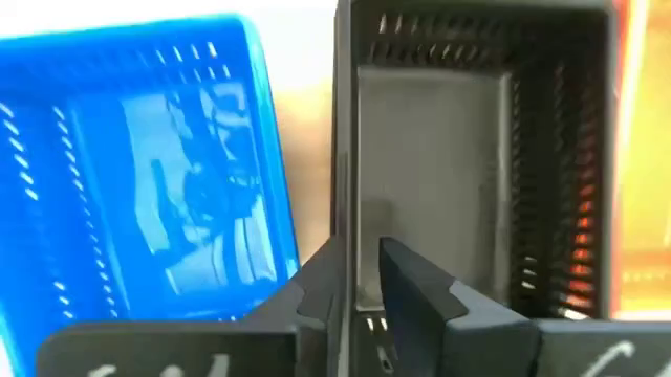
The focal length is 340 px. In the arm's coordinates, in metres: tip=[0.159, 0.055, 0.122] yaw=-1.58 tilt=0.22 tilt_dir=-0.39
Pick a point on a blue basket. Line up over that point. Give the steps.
Blue basket: at (148, 229)
Where the gripper would land: (339, 197)
Gap right in the picture ≈ -0.109 m
Gap up in the picture ≈ -0.017 m
Picture right, in the arm's axes = (cos(yaw), sin(yaw)) = (cos(-1.58), sin(-1.58)) = (-0.009, -1.000)
Picture up, in the arm's axes = (-sin(yaw), cos(yaw)) = (1.000, -0.009)
Move = gap right · picture right + gap up · picture up = -0.109 · (-0.009, -1.000) + (-0.017) · (1.000, -0.009) = (-0.016, 0.109) m
Goal = tip + move = (0.159, 0.055) + (-0.016, 0.109) = (0.143, 0.164) m
Length of the move = √((-0.016)² + 0.109²) = 0.110 m
Lined up before the move (within 0.02 m)? 0.110 ≥ 0.02, so no
